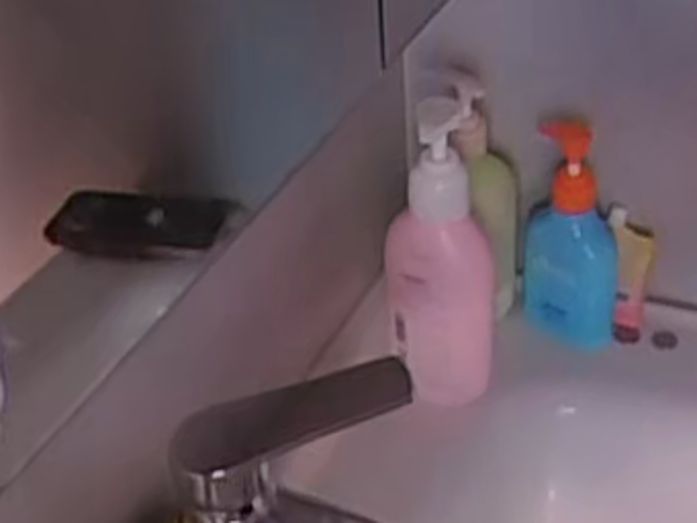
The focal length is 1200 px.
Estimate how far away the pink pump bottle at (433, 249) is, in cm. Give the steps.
Edge pixels: (423, 99), (455, 406)
Actual size: about 20.7 cm
Apparent size = sqrt((455 - 423)^2 + (406 - 99)^2) = 309 px
Distance from the camera = focal length * actual size / apparent size = 1200 * 20.7 / 309 = 80.4 cm
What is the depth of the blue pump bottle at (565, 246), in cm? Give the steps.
Edge pixels: (570, 115), (570, 343)
Actual size: about 17.0 cm
Apparent size = 343 - 115 = 228 px
Distance from the camera = focal length * actual size / apparent size = 1200 * 17.0 / 228 = 89.5 cm
